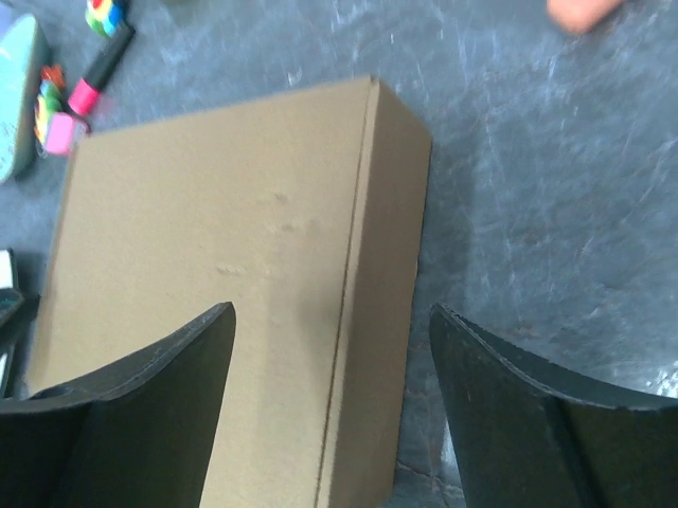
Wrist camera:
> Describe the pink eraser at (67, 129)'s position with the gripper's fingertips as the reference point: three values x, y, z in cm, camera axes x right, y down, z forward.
[-27.4, -14.9, 27.0]
